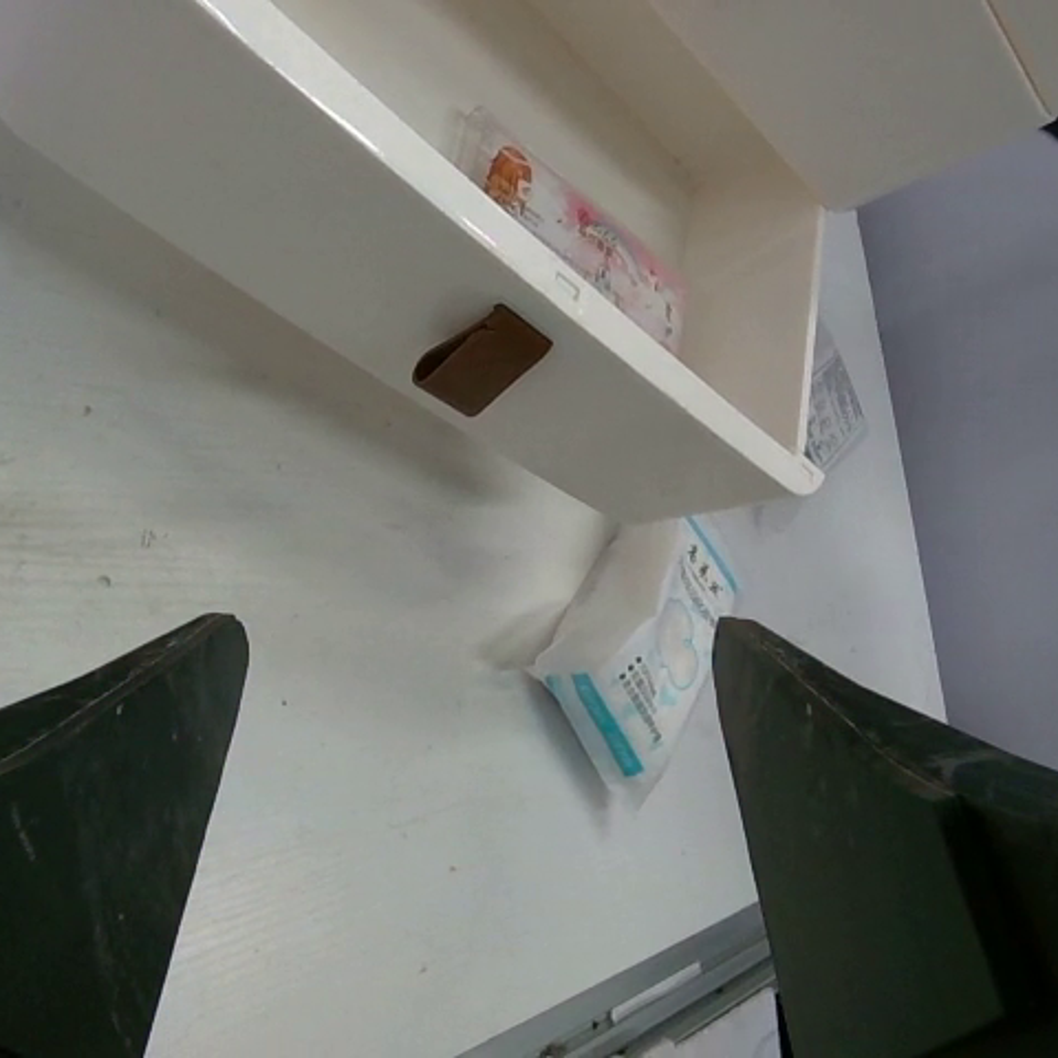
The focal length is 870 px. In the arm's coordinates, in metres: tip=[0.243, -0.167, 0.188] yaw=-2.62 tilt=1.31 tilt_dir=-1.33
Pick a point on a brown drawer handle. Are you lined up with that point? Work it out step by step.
Brown drawer handle: at (466, 373)
Going straight down, the gripper lands at: (99, 709)
Gap right in the image ≈ 0.044 m
Gap up in the image ≈ 0.087 m
Image right, in the arm's axes = (cos(yaw), sin(yaw)) = (cos(-2.62), sin(-2.62)) = (-0.867, -0.498)
Image up, in the arm's axes = (-sin(yaw), cos(yaw)) = (0.498, -0.867)
Move = gap right × image right + gap up × image up = 0.044 × (-0.867, -0.498) + 0.087 × (0.498, -0.867) = (0.005, -0.097) m
Goal = tip + move = (0.243, -0.167) + (0.005, -0.097) = (0.248, -0.264) m
Length of the move = √(0.005² + (-0.097)²) = 0.097 m
Lined up (within 0.02 m)? 0.097 ≥ 0.02, so no
